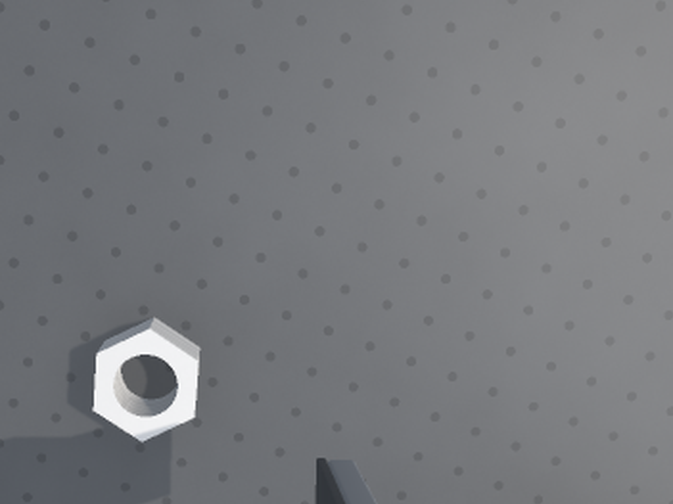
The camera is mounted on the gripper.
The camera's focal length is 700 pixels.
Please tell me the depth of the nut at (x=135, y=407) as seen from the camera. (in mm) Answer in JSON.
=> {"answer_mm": 178}
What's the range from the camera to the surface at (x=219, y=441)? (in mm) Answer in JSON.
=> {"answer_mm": 191}
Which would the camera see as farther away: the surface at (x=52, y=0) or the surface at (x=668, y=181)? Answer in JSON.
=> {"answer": "surface at (x=668, y=181)"}
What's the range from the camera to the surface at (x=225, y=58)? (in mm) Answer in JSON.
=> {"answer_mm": 180}
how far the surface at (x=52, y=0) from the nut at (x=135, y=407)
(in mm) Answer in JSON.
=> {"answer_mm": 107}
